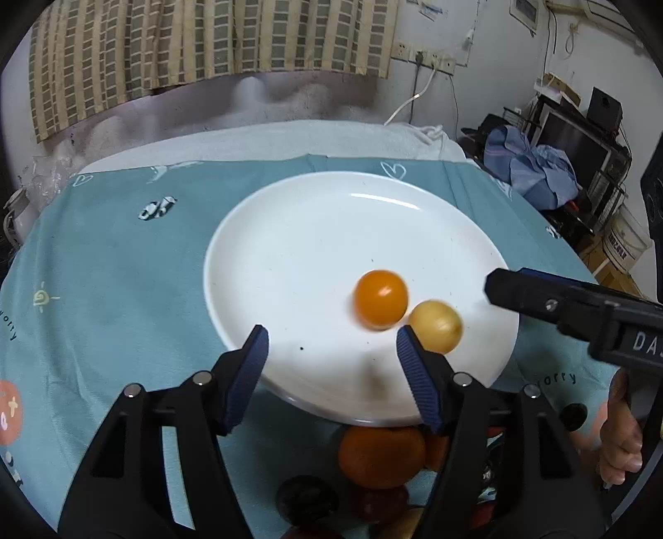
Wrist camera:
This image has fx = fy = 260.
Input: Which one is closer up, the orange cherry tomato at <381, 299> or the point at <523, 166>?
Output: orange cherry tomato at <381, 299>
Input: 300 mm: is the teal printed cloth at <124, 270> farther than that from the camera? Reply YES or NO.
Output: NO
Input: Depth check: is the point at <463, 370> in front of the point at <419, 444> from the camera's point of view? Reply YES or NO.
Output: NO
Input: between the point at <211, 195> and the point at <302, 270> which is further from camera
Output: point at <211, 195>
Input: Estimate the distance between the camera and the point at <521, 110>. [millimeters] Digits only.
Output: 905
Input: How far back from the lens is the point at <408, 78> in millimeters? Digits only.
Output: 836
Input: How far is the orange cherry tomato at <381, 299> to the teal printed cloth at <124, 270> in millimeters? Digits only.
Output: 234
